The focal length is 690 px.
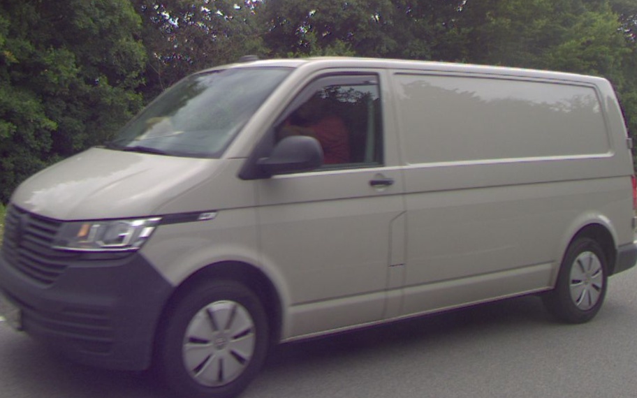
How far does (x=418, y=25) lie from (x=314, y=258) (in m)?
23.9

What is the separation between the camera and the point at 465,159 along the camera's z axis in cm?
472

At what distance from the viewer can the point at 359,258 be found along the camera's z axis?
4.42 m

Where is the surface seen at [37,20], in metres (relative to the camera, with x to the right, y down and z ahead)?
(-7.33, -4.45, 16.79)

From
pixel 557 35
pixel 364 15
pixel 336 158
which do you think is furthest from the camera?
pixel 557 35

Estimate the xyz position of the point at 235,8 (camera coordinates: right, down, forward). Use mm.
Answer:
(-2762, -6057, 22258)

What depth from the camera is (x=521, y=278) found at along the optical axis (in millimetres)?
5419

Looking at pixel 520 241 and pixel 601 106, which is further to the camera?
pixel 601 106

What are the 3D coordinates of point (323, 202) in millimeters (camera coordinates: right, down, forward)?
(18, 19, 4236)

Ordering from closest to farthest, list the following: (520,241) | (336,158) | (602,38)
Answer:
1. (336,158)
2. (520,241)
3. (602,38)

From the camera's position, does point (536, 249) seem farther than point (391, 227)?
Yes

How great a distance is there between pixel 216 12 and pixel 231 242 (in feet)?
60.9

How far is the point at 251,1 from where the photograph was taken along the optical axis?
79.9 ft

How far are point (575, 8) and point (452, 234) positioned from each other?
27.4 meters

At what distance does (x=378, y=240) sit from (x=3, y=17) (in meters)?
13.7

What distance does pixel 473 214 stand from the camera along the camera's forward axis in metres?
4.96

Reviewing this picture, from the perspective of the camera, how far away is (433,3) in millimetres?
27209

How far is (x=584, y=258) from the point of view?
5929mm

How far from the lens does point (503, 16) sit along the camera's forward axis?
25.4 meters

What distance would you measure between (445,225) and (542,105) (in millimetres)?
1492

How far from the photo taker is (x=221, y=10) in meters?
22.0

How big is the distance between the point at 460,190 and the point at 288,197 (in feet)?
4.32

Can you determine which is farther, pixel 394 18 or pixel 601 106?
pixel 394 18
